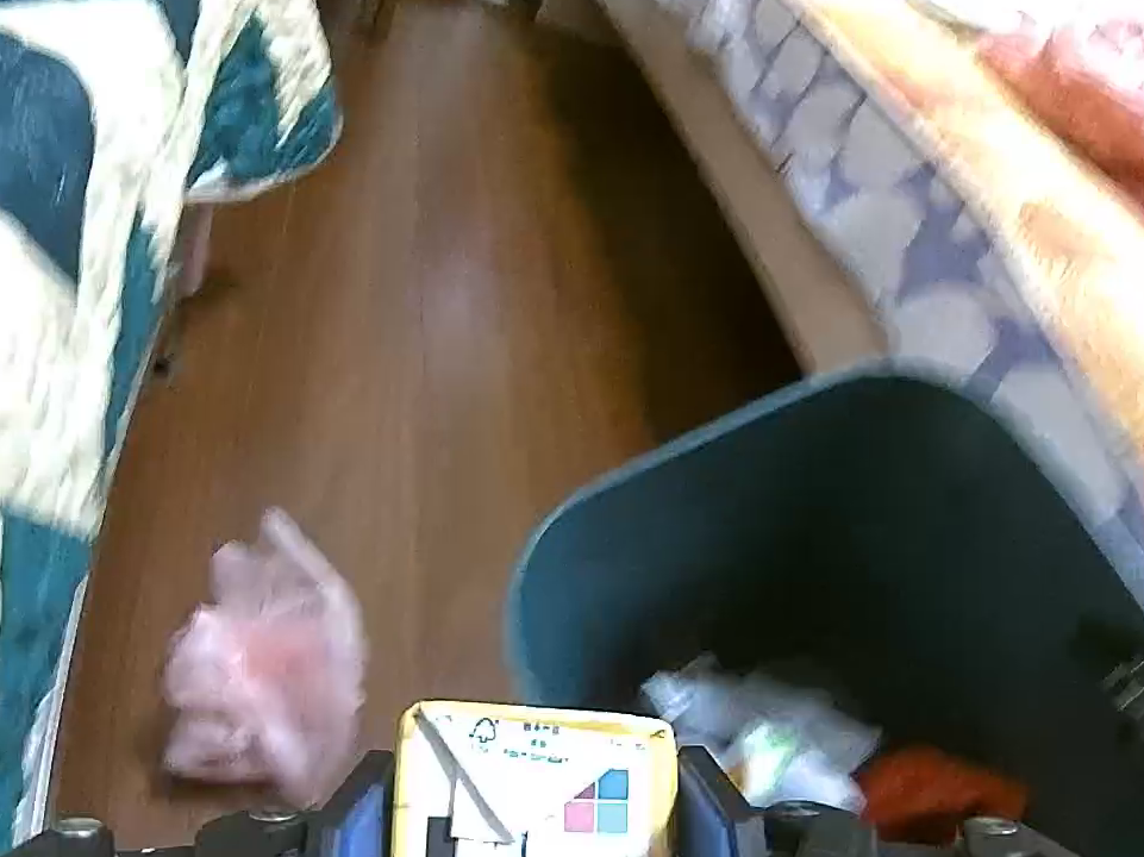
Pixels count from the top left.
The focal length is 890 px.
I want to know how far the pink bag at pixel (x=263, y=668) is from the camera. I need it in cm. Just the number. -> 45.0
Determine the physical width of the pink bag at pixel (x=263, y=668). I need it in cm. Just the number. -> 9.8
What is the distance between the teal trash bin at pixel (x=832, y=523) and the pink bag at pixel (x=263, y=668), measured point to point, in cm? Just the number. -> 29.4
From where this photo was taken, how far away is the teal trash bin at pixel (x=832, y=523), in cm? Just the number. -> 39.6
